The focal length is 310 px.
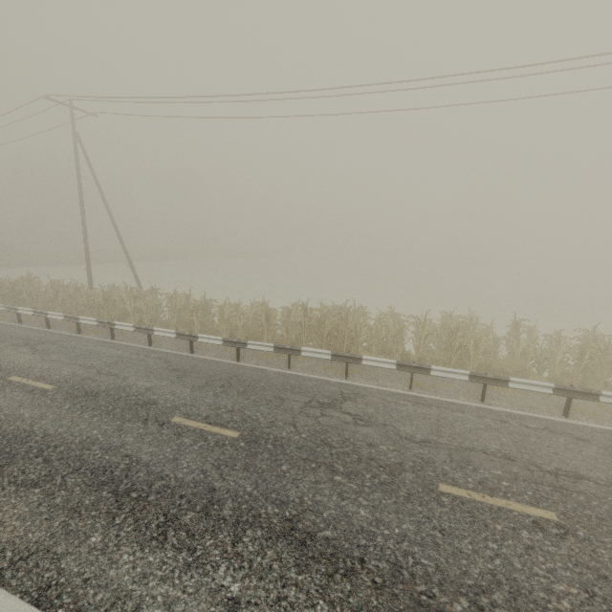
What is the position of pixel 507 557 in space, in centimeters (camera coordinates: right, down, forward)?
(284, 355, 431)

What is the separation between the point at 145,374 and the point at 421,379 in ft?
29.2

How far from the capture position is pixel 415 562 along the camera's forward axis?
166 inches

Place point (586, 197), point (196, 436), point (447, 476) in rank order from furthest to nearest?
point (586, 197)
point (196, 436)
point (447, 476)

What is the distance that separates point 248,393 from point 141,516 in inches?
156

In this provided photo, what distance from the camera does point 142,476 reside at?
557cm

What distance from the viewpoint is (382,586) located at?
3.95 metres

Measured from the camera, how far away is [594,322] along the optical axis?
67.3 ft

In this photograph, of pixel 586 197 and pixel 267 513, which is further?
pixel 586 197

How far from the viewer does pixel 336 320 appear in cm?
1166

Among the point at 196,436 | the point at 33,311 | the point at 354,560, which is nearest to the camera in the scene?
the point at 354,560

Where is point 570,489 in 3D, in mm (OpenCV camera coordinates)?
(4786, 3315, 5539)

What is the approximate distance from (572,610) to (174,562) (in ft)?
16.6

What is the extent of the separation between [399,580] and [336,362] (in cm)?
756

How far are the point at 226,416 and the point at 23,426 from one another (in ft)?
14.5

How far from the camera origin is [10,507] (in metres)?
4.95

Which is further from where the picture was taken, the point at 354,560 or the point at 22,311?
the point at 22,311

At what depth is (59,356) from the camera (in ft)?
35.0

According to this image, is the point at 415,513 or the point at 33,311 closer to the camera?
the point at 415,513
